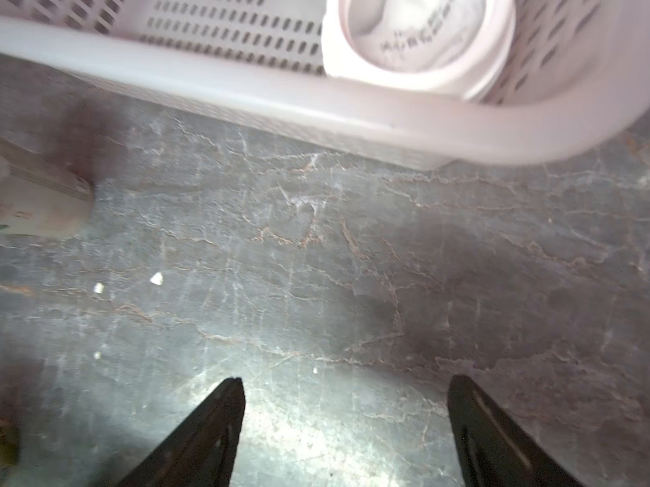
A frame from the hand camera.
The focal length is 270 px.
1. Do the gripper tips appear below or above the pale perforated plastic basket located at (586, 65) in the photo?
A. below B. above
A
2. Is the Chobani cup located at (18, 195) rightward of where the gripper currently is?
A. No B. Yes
A
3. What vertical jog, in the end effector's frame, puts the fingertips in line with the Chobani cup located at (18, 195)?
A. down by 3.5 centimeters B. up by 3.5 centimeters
B
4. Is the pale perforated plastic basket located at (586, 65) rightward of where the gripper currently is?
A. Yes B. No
A
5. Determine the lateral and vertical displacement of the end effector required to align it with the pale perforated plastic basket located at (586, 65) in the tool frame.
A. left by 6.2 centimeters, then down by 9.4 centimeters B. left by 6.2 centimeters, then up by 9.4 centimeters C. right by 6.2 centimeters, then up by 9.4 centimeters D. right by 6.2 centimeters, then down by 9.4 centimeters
C
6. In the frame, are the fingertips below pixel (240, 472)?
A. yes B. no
B
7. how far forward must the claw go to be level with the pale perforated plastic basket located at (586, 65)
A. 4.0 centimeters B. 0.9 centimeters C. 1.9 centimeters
C
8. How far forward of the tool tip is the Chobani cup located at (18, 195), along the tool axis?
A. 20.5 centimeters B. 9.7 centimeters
B
